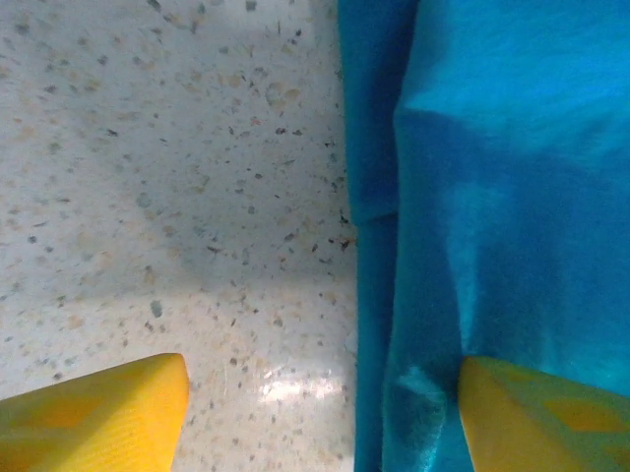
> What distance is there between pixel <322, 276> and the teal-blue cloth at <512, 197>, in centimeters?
5.8
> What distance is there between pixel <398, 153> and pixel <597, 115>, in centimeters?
5.8
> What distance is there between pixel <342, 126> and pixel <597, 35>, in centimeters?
6.9
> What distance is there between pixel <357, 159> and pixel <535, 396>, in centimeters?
6.9
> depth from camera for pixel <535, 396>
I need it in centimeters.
6.9
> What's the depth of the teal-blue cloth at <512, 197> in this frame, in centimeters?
10.2
